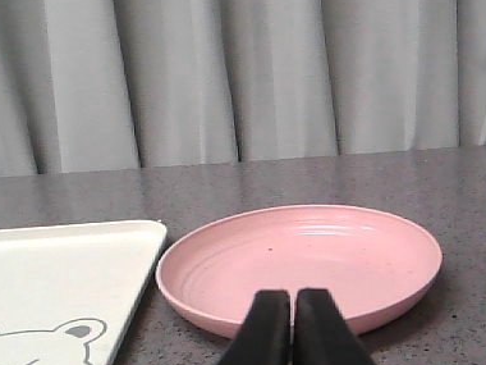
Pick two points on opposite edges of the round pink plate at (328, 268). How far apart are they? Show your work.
True size ≈ 19.4 cm
Endpoints: (156, 274), (440, 265)
Apparent size = √((440 − 156)² + (274 − 265)²) = 284 px
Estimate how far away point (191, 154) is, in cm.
83.0
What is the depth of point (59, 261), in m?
0.527
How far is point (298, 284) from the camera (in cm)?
45.9
